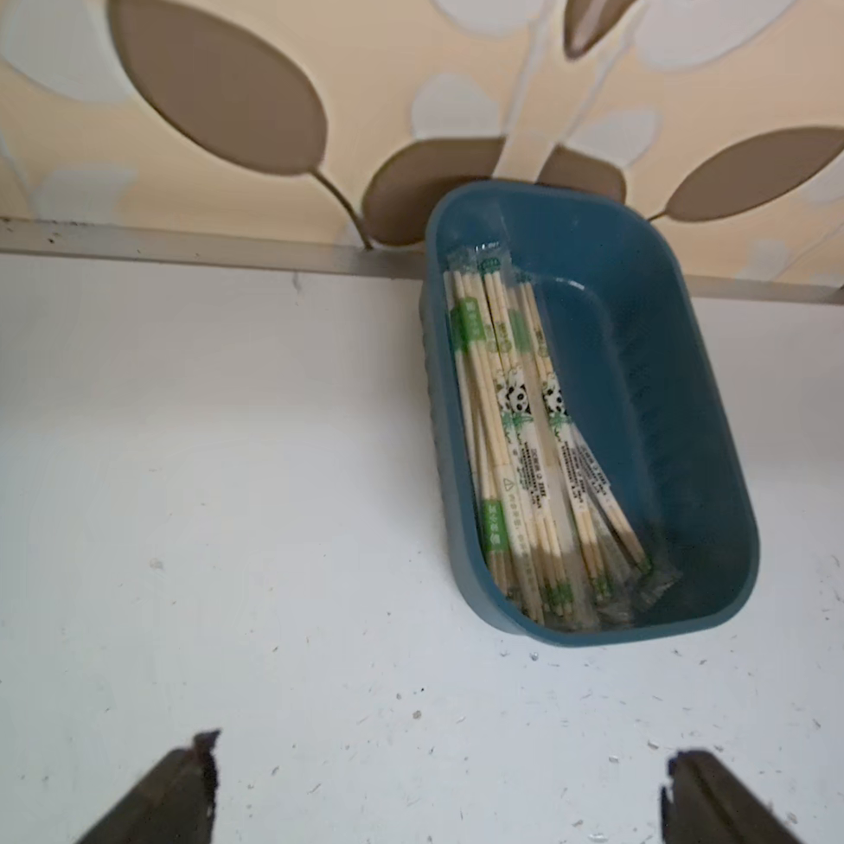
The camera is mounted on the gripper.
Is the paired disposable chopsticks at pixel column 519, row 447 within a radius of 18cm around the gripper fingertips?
No
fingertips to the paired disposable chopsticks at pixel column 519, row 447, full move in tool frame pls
Right by 4.6cm, down by 6.7cm and forward by 24.6cm
